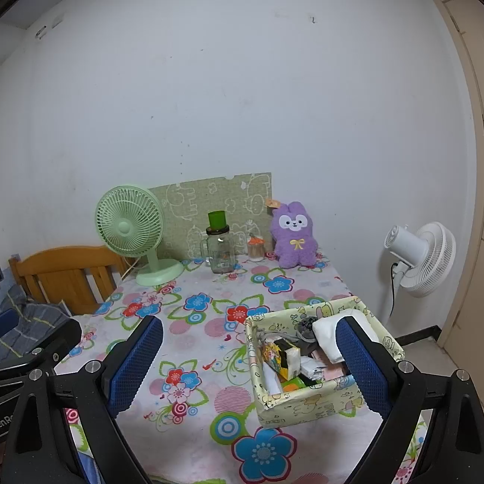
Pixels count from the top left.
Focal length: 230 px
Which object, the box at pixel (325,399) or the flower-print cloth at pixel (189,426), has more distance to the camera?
The flower-print cloth.
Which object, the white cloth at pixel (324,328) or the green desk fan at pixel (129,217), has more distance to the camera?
The green desk fan.
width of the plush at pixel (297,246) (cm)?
12.0 centimetres.
